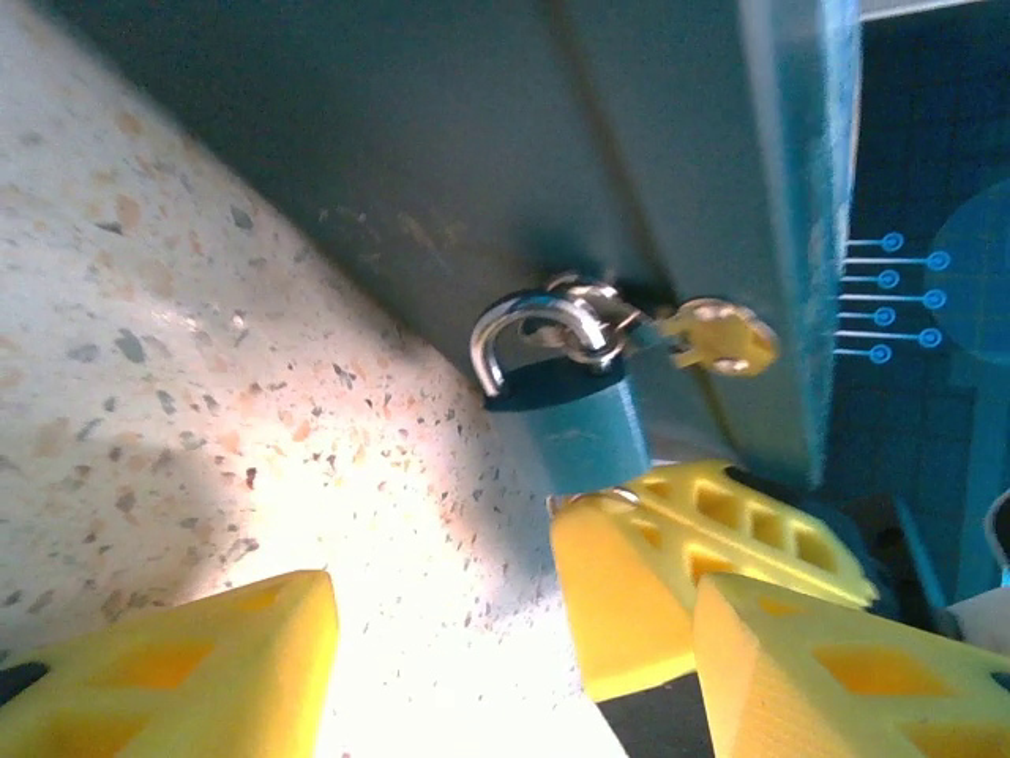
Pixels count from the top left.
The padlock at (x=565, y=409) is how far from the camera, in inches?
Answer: The depth is 4.0 inches.
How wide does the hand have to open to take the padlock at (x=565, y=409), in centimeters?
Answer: Around 2.5 centimeters across.
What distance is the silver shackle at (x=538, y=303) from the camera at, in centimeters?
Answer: Approximately 9.1 centimeters.
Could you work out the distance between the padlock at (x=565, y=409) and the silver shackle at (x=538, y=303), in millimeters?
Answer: Straight line: 19 millimeters.
